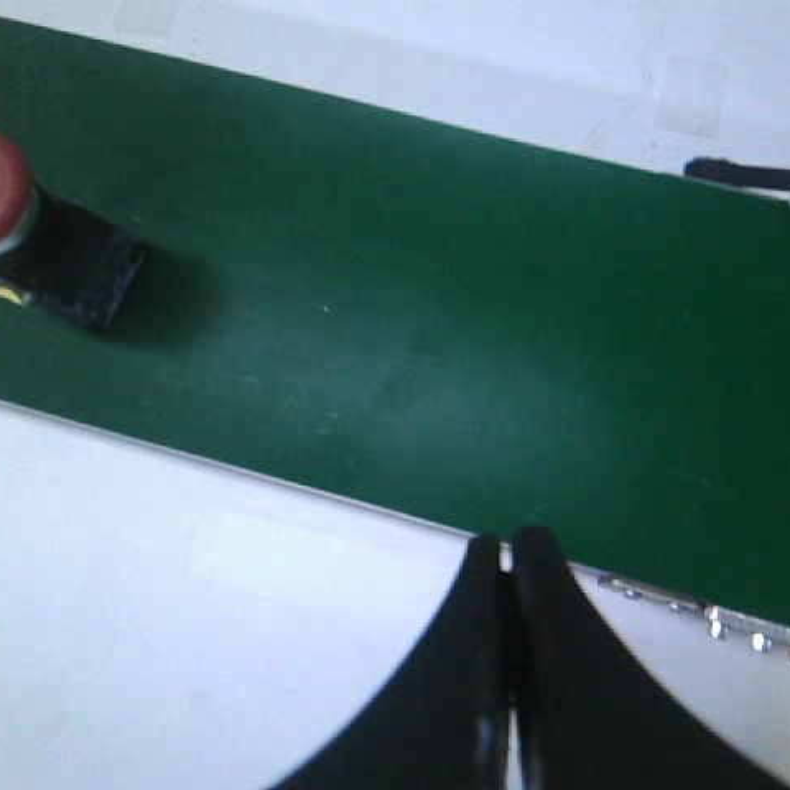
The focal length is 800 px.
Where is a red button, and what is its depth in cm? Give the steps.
Pixel: (5, 165)
Edge pixels: (7, 139), (7, 234)
Size in the image = 234 − 139 = 95 px
Actual size ≈ 3.0 cm
Depth = focal length × actual size ÷ size in the image = 800 × 3.0 ÷ 95 = 25.3 cm
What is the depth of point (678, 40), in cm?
40.4
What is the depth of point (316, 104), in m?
0.324
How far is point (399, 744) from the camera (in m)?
0.066
